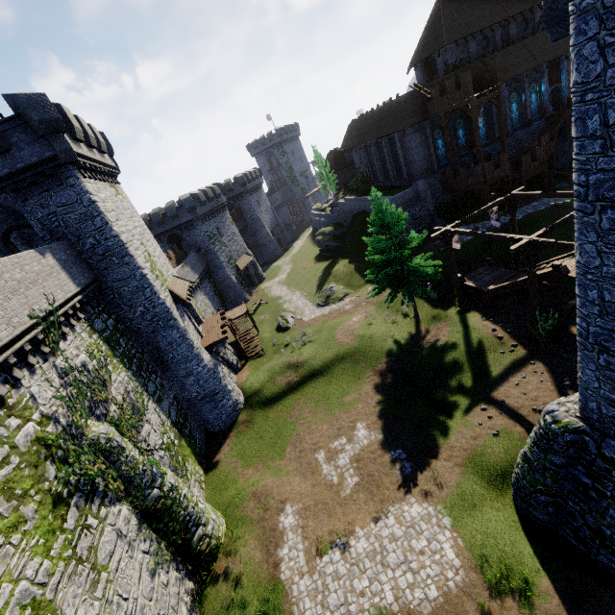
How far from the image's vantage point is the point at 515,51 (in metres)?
35.9

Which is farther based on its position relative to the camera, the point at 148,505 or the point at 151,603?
the point at 148,505

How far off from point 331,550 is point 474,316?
17.6 metres

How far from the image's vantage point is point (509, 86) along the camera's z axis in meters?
36.0

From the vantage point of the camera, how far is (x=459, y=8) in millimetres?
35812

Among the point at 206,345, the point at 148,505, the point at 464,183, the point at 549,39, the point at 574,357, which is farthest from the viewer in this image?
the point at 549,39

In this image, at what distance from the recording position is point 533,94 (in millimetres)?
37375

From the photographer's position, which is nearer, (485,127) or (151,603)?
(151,603)

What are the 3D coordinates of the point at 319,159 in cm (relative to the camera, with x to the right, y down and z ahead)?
(200, -2452, 5112)

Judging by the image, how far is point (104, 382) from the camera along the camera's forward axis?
1519cm

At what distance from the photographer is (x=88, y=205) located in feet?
58.6

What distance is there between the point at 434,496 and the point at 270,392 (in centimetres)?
1433

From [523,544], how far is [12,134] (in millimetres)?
29092

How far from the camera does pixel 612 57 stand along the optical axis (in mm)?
4867

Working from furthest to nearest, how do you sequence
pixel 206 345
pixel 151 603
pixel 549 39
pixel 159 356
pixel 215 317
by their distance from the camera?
pixel 549 39, pixel 215 317, pixel 206 345, pixel 159 356, pixel 151 603

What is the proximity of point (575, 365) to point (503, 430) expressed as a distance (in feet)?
19.0

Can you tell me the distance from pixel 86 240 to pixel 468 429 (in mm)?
24005

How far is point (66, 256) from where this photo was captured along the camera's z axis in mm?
16938

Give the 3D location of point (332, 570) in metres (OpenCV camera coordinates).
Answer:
(1.03, 11.00, 12.87)

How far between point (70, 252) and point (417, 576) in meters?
22.9

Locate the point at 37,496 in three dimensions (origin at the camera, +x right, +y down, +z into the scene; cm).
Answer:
(-809, 567, 923)

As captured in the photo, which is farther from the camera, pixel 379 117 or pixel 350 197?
pixel 350 197

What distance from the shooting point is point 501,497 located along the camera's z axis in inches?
517
